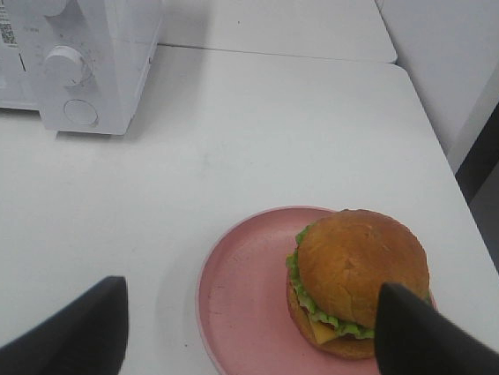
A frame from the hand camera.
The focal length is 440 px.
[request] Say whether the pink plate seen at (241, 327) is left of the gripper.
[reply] yes
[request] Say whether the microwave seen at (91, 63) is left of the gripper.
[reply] yes
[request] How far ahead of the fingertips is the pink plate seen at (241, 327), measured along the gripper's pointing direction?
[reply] around 19.9 centimetres
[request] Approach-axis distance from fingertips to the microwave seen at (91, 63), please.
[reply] around 37.2 centimetres
